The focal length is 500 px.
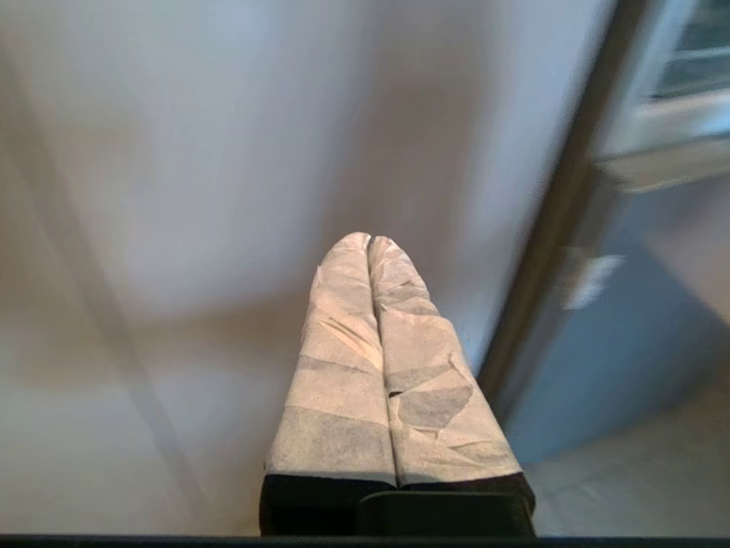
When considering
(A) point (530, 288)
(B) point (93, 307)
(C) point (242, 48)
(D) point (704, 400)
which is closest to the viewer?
(C) point (242, 48)

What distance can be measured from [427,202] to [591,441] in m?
0.885

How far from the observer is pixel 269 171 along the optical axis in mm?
450

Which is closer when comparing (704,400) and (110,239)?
(110,239)

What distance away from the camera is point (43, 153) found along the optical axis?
1.296 feet

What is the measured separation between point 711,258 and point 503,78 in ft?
1.602

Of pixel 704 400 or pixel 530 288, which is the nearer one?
pixel 530 288

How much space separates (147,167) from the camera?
0.428 m

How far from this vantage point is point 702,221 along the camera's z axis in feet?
2.186

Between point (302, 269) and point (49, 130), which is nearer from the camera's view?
point (49, 130)

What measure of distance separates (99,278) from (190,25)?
0.286 m

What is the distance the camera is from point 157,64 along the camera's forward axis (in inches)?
14.46

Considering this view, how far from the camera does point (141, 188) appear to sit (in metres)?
0.442

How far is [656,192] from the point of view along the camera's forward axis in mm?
579

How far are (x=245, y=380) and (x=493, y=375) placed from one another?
43.1 centimetres

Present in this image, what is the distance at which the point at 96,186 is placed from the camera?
43.0 centimetres

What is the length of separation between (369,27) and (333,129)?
8.9 centimetres

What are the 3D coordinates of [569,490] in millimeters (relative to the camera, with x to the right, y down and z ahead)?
(434, 462, 1078)

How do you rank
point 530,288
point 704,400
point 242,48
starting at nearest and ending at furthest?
point 242,48 < point 530,288 < point 704,400

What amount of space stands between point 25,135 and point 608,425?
122.0 centimetres

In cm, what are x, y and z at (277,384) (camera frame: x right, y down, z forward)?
(-12.9, 16.1, 70.6)

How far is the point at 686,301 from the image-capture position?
83.4 centimetres

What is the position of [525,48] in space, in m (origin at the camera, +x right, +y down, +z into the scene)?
(0.148, -0.211, 0.475)
